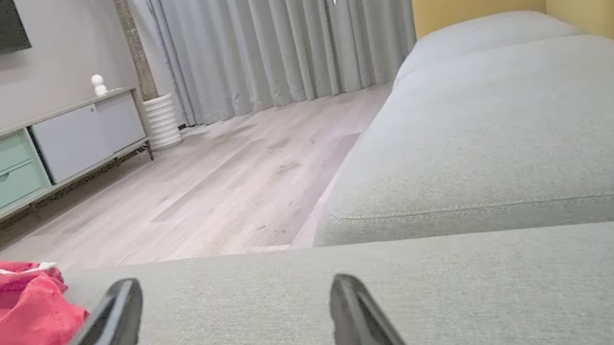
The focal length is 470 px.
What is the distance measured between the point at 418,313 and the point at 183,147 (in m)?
3.142

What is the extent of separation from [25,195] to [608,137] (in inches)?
90.11

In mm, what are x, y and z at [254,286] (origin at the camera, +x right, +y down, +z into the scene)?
(-45, 98, 402)

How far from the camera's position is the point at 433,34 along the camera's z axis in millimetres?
2469

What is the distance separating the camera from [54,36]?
2897 millimetres

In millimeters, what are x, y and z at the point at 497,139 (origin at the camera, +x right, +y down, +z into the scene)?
(248, -40, 686)

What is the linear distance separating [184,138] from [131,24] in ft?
2.805

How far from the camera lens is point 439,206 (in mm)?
599

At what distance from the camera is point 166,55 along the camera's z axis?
4018 mm

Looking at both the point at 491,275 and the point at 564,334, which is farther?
the point at 491,275

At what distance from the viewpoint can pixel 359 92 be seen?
3.554 meters

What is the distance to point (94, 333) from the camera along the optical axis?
80mm

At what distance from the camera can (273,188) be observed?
191.9 cm

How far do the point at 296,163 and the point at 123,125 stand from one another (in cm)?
130.6

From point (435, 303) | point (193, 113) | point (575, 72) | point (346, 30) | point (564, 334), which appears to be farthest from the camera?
point (193, 113)

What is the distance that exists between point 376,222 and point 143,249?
1.203 meters

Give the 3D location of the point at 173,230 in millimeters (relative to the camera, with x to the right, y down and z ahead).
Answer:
(-496, 213, 1712)

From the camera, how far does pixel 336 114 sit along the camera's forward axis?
3013 millimetres

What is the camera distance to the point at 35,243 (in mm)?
1970

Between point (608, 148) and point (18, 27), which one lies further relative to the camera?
point (18, 27)

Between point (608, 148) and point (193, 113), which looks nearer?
point (608, 148)

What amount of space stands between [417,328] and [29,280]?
1.126ft

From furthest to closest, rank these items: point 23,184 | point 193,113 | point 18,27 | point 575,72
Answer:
point 193,113 > point 18,27 > point 23,184 > point 575,72
